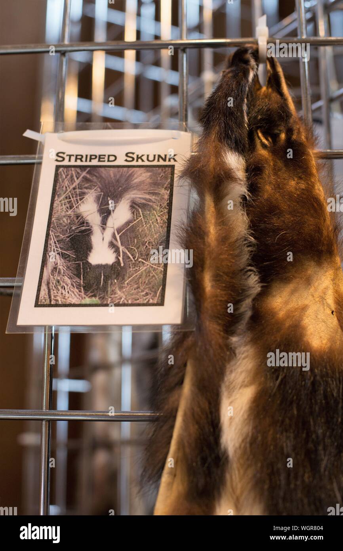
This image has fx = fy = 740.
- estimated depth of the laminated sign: 48.9 cm
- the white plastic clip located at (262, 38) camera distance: 48.6 cm
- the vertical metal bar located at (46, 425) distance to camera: 48.2 cm
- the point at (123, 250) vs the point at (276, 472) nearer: The point at (276, 472)
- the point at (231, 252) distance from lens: 42.8 cm
